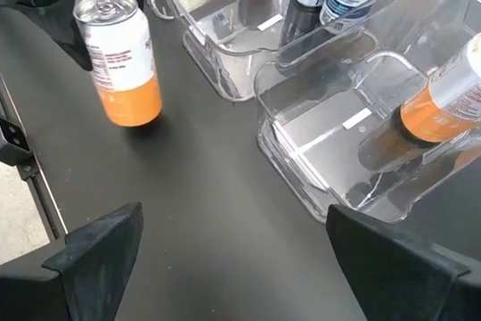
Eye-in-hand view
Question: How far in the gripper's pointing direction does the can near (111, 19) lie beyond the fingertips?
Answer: The can near (111, 19) is 17.5 centimeters ahead.

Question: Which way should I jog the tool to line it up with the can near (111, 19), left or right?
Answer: It's left for the can near (111, 19).

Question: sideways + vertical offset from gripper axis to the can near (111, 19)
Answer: Shift 9.4 centimeters to the left and 8.4 centimeters up.

